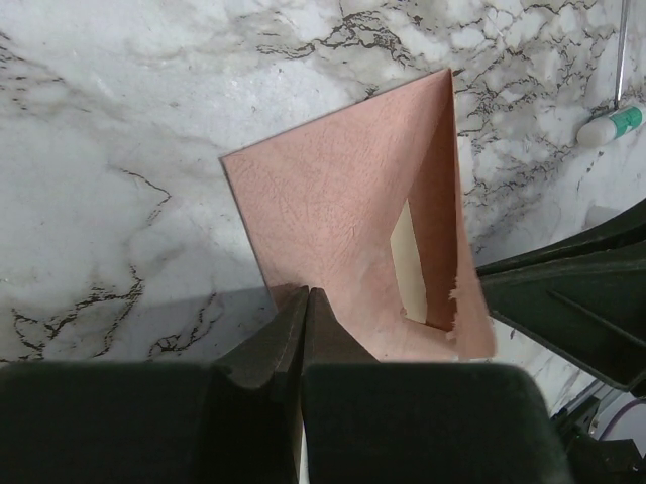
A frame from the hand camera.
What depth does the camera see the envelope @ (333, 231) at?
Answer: 153 mm.
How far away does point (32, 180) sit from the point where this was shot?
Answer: 93 mm.
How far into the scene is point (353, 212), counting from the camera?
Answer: 157 mm.
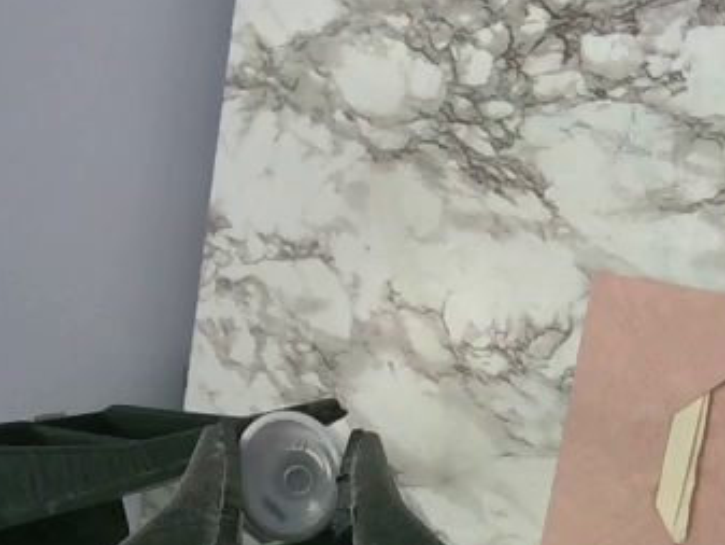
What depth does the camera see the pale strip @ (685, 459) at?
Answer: 394 mm.
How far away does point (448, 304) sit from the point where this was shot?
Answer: 520 mm.
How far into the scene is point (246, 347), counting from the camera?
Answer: 693 mm.
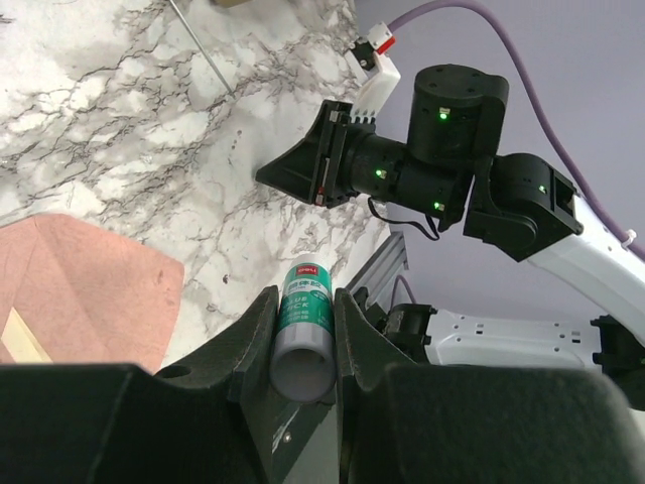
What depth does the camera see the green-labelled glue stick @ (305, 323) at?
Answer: 118 mm.
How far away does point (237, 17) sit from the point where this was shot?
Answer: 418 mm.
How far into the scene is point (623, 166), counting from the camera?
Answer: 617 mm.
